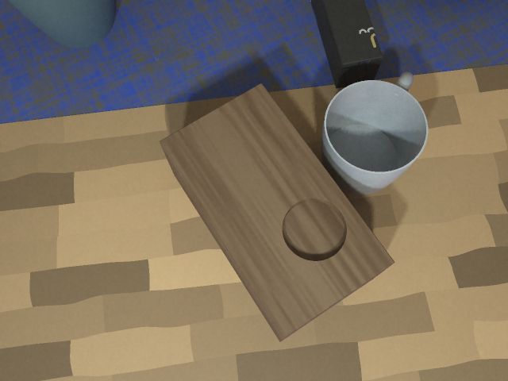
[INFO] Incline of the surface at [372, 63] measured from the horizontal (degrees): 89
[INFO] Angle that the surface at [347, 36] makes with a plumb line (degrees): 90
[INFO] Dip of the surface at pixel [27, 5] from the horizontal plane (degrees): 82
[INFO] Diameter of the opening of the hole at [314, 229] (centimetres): 4.1
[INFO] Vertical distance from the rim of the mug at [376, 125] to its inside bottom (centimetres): 5.8
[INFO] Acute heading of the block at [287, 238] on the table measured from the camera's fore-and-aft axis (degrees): 31
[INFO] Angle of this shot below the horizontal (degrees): 71
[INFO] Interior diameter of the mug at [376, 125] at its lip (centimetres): 6.9
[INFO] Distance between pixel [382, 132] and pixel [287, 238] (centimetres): 14.0
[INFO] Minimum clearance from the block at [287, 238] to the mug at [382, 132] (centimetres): 1.3
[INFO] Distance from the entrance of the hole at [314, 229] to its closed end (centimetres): 0.7
